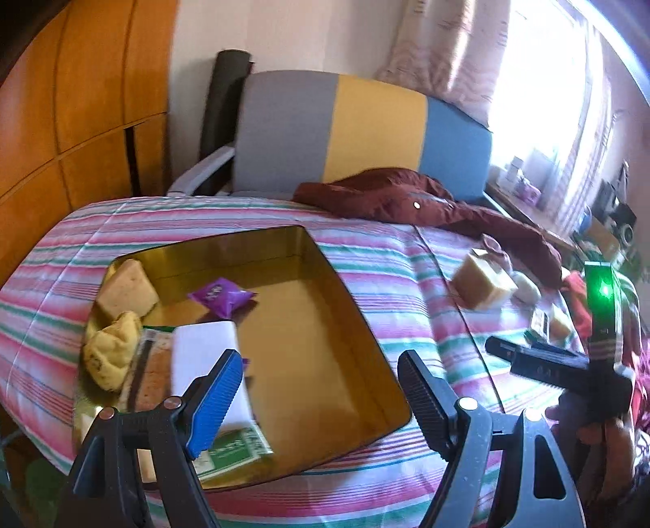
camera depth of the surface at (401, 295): 33.1 cm
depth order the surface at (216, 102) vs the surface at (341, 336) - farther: the surface at (216, 102)
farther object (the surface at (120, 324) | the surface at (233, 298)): the surface at (233, 298)
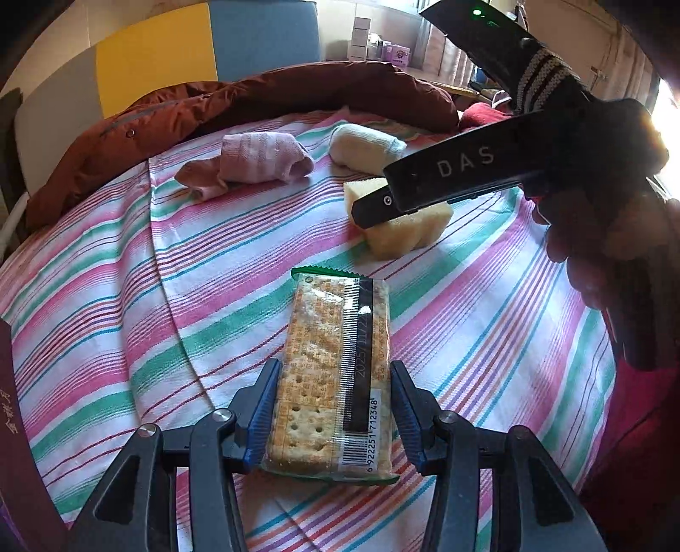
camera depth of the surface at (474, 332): 14.3 cm
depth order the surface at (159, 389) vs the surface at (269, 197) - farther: the surface at (269, 197)
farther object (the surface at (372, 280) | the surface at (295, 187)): the surface at (295, 187)
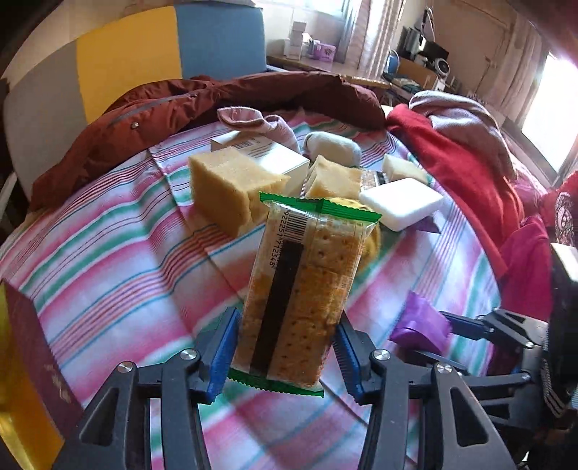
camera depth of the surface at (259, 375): 10.9 cm
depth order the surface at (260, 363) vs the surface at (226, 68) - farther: the surface at (226, 68)
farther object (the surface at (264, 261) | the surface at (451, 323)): the surface at (451, 323)
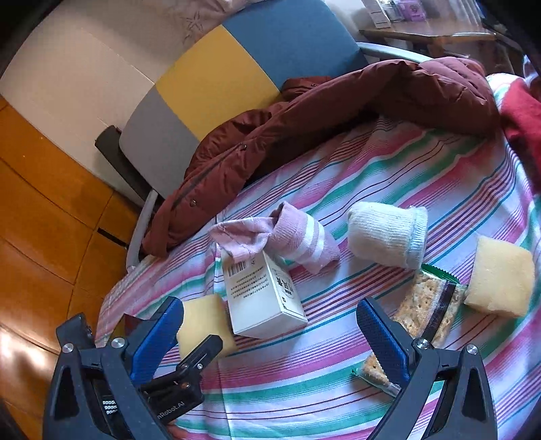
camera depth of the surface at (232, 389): 18.1 cm
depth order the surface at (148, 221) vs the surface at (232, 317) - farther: the surface at (148, 221)
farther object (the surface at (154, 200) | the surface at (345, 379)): the surface at (154, 200)
